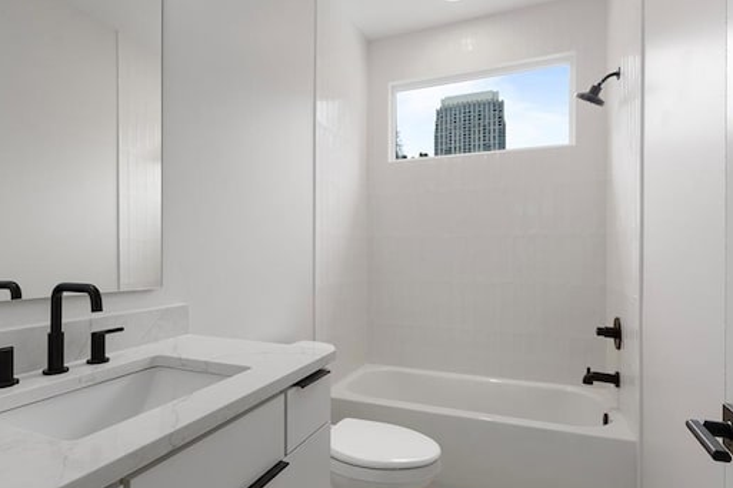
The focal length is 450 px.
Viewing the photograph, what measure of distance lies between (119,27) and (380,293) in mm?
2323

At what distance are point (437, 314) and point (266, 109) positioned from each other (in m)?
1.78

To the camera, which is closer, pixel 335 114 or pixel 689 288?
pixel 689 288

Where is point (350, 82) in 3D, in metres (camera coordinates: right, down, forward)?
(-0.11, -1.06, 2.99)

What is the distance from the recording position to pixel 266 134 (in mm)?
2030

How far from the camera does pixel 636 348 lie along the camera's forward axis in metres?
1.96

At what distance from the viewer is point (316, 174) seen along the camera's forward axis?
98.2 inches

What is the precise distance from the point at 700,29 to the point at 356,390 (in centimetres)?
235

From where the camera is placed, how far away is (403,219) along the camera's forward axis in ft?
10.5

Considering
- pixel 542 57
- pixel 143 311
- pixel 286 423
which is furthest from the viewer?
pixel 542 57

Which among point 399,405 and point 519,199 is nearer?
point 399,405

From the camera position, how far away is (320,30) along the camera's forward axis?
2.57 meters

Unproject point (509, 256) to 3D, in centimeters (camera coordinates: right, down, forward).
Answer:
(90, 8, 293)

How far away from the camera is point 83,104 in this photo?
1.19 meters

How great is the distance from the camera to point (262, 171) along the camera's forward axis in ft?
6.54

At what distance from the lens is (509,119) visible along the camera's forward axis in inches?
119

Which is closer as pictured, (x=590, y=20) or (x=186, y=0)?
(x=186, y=0)

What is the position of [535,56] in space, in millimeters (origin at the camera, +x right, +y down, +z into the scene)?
(1034, -1158, 2903)

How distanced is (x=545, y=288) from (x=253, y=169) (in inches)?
75.6

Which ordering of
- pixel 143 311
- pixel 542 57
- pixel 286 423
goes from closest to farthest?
pixel 286 423 → pixel 143 311 → pixel 542 57

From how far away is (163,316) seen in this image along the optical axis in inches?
55.2

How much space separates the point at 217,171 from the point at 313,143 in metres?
0.87

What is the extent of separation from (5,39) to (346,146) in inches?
80.3
